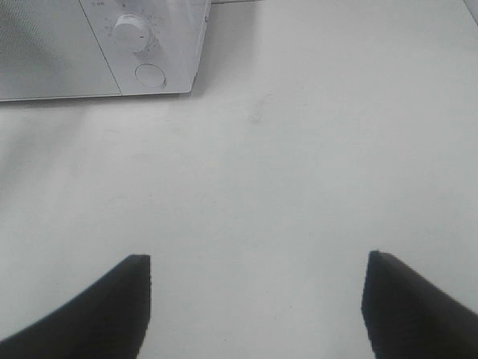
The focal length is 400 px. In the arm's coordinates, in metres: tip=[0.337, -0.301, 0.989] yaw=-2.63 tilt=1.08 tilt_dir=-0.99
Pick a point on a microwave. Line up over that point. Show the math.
Microwave: at (97, 48)
Going straight down, the gripper lands: below the image
Error right in the image ≈ -0.189 m
Error up in the image ≈ 0.355 m
Image right, in the arm's axes = (cos(yaw), sin(yaw)) = (cos(-2.63), sin(-2.63)) = (-0.872, -0.490)
Image up, in the arm's axes = (-sin(yaw), cos(yaw)) = (0.490, -0.872)
Move = error right × image right + error up × image up = -0.189 × (-0.872, -0.490) + 0.355 × (0.490, -0.872) = (0.339, -0.217) m
Target = tip + move = (0.337, -0.301) + (0.339, -0.217) = (0.676, -0.518) m
Distance to move = √(0.339² + (-0.217)²) = 0.403 m
Lined up to begin with (within 0.02 m)? 0.403 ≥ 0.02, so no
